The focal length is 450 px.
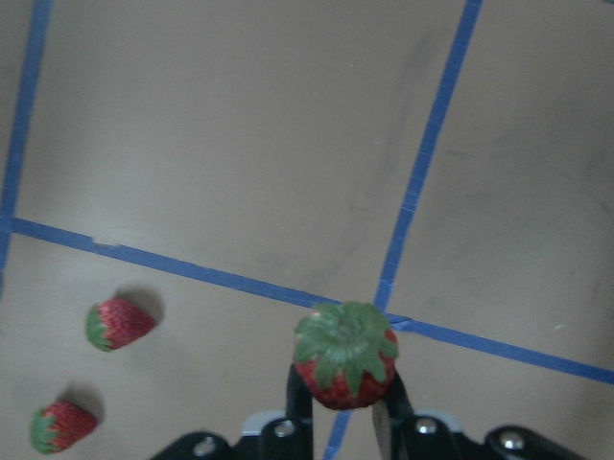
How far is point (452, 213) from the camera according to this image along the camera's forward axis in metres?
0.289

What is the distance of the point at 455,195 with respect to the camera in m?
0.287

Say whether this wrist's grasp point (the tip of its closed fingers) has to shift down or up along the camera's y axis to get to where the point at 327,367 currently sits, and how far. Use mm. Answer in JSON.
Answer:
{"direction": "up", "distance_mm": 20}

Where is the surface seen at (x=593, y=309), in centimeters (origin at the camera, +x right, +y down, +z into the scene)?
(19.7, 5.4, 30.7)

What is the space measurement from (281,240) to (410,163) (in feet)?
0.312

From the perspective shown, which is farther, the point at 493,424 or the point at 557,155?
the point at 493,424

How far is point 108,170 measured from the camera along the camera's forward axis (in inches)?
10.73

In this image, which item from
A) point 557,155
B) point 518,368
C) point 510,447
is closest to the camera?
point 510,447

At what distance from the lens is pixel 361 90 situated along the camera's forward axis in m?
0.272

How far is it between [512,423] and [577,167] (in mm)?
188

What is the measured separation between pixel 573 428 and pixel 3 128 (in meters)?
0.432

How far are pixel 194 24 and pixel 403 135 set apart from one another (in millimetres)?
141

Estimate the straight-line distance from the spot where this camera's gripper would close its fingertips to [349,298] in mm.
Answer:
137

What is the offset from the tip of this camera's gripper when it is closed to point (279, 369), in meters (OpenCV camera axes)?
(-0.032, 0.036, 0.142)

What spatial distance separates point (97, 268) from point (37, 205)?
0.171 feet

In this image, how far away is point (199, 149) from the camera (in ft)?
0.896

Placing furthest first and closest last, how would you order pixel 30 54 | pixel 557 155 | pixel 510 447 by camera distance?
pixel 557 155, pixel 30 54, pixel 510 447

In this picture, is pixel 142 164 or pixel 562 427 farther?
pixel 562 427

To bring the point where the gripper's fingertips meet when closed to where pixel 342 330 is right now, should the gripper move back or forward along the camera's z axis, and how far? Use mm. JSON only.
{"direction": "back", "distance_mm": 31}

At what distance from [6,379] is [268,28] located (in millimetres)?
283

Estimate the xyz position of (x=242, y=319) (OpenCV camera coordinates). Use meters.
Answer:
(-0.044, 0.058, 0.295)

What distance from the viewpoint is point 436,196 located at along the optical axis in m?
0.286

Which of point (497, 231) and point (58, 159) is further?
point (497, 231)

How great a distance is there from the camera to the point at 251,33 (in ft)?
0.861

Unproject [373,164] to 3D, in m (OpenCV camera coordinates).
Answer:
(0.041, -0.042, 0.280)

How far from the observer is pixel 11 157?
0.878ft

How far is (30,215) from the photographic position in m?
0.275
